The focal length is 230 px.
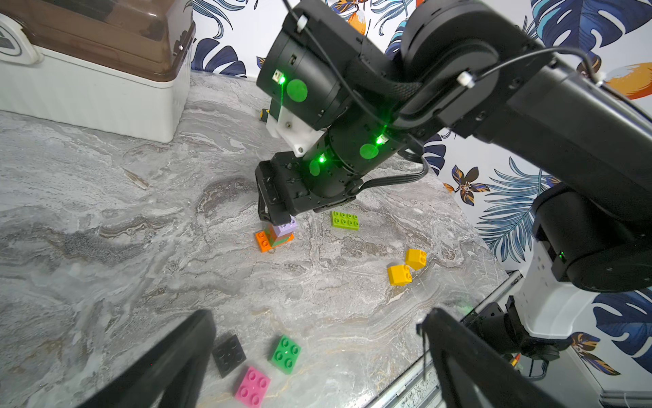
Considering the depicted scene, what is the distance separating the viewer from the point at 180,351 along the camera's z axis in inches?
2.91

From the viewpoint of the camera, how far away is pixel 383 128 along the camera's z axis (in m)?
0.184

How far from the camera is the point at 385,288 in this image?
17.87 inches

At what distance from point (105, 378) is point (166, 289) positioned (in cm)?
9.4

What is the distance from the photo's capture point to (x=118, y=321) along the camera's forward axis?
0.272m

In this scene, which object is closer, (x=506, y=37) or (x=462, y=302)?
(x=506, y=37)

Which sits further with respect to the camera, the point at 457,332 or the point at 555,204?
the point at 555,204

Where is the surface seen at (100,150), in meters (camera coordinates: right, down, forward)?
(-0.354, -0.064, 0.365)

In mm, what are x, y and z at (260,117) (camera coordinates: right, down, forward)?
(-149, -176, 565)

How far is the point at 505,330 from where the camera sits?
16.87 inches

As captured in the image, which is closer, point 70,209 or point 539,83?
point 539,83

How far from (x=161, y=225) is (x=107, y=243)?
0.062 meters

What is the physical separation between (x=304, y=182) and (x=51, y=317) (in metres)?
0.314

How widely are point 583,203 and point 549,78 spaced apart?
20.5 cm

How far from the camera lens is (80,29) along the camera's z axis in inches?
10.76

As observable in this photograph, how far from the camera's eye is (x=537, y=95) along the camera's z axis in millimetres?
163

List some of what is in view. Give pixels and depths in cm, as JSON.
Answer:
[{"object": "loose green square brick", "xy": [286, 353], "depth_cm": 31.1}, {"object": "black square brick", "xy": [229, 355], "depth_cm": 28.4}, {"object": "pink square brick", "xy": [252, 387], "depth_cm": 27.9}]

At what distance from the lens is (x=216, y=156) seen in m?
0.451
